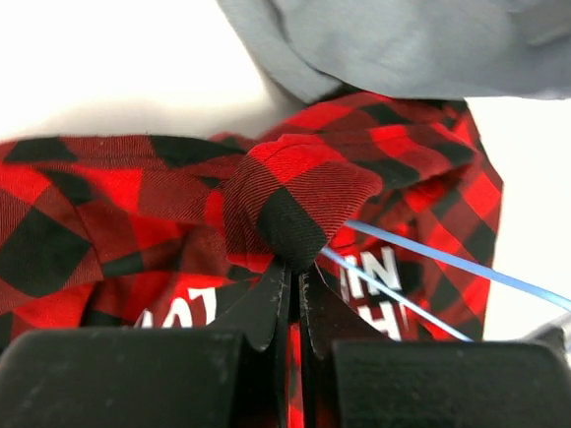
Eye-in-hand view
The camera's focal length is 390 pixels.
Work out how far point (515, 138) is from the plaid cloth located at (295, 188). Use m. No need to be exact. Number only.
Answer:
0.41
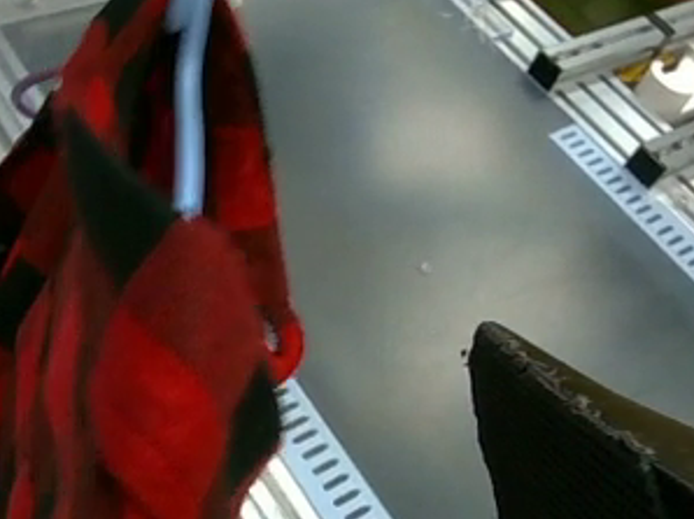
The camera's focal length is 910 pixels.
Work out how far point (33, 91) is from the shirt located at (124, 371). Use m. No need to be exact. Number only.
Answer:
0.58
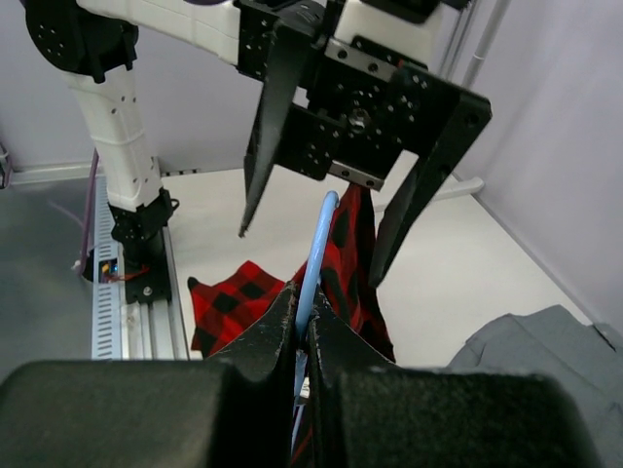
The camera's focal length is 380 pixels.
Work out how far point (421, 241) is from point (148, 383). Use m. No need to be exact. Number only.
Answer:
0.80
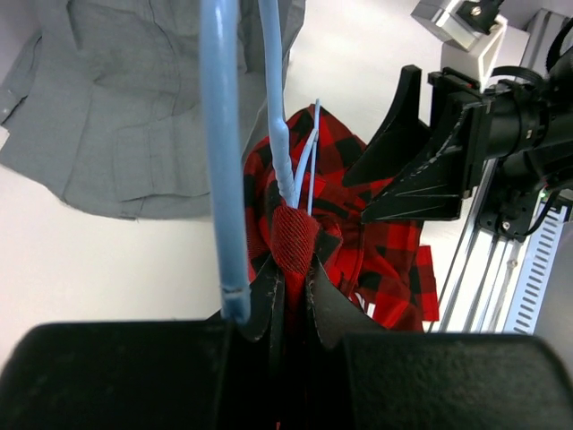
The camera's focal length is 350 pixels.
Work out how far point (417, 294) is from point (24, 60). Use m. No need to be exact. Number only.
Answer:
0.70
